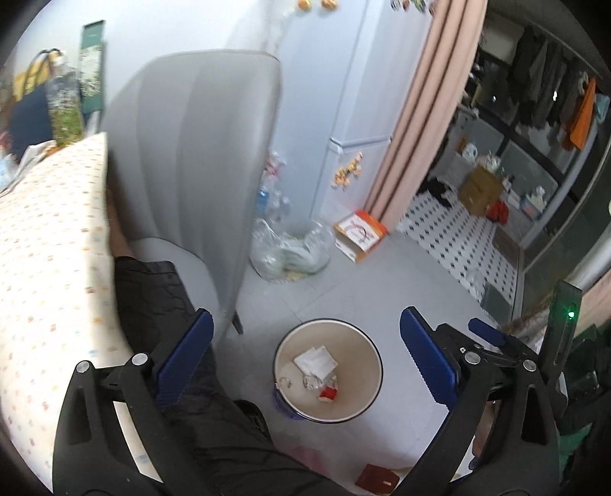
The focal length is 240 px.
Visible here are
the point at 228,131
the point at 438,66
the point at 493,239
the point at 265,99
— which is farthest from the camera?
the point at 493,239

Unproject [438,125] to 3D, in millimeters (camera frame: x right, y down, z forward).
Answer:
(610, -545, 846)

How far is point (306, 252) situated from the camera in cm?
93.9

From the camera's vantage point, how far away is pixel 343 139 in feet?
2.55

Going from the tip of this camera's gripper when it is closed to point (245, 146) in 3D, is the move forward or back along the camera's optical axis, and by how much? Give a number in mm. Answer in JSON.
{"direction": "forward", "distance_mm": 164}

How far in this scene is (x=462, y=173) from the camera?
2.14 m

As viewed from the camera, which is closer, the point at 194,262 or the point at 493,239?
the point at 194,262

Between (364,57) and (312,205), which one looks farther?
(312,205)

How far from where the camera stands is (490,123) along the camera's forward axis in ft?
5.71

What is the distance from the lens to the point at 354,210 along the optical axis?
4.191 ft

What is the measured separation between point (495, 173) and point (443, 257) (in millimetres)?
1513

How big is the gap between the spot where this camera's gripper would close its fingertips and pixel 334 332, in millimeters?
455

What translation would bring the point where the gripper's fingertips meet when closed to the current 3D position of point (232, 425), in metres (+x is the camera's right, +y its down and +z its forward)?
(-0.094, 0.202, 0.098)

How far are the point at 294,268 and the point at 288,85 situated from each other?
783mm

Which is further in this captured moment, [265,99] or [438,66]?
[438,66]

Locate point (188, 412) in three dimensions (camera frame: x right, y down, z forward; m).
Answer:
(-0.142, 0.205, 0.205)

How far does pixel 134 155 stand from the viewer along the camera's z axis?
40.7 cm

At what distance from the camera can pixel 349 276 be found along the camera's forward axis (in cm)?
114.6

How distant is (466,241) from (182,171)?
77.58 inches

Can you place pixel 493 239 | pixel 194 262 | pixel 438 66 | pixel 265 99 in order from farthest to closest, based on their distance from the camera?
1. pixel 493 239
2. pixel 438 66
3. pixel 194 262
4. pixel 265 99

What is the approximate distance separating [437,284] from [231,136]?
4.374 ft

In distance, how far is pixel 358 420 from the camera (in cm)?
69.2

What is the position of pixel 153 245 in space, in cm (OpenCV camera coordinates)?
(-39.6, 0.3, 52.3)

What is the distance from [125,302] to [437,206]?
7.220ft

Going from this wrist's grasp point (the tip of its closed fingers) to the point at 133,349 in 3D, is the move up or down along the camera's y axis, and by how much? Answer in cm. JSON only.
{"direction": "down", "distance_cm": 12.3}

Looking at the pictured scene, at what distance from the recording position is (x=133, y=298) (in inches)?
12.91

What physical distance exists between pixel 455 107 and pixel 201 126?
106.1 cm
